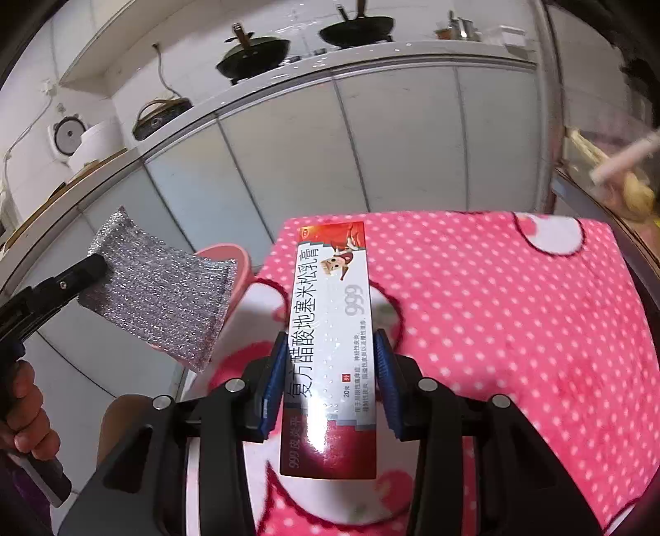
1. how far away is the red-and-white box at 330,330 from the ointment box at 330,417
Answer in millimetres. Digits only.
38
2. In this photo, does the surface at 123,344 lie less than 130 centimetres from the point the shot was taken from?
yes
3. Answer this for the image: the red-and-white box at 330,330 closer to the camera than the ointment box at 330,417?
no
